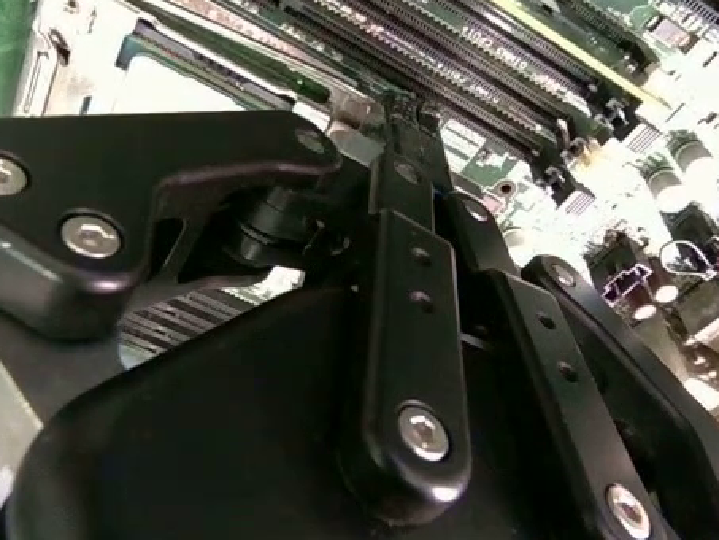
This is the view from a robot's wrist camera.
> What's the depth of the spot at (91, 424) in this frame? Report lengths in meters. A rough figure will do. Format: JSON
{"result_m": 0.06}
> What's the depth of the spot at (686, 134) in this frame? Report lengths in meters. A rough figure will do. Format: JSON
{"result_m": 0.16}
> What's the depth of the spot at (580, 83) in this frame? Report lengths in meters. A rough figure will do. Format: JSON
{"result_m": 0.14}
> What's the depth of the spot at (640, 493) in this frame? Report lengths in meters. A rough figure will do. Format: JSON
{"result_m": 0.08}
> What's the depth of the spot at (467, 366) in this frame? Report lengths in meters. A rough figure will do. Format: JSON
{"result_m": 0.10}
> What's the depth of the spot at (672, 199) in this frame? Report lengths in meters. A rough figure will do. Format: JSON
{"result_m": 0.16}
